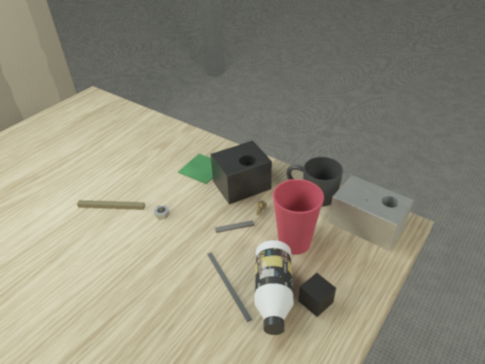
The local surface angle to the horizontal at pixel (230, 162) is 0 deg.
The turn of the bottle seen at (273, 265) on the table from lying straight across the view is 87 deg.
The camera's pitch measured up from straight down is 49 deg.
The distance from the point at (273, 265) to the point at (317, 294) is 3 inches.
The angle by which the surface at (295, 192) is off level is 84 deg.
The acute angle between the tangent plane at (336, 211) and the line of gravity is 0 deg.
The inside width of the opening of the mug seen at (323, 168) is 3 inches.
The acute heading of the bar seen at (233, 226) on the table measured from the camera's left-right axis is 13 deg.
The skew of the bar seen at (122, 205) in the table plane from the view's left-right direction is 5 deg.
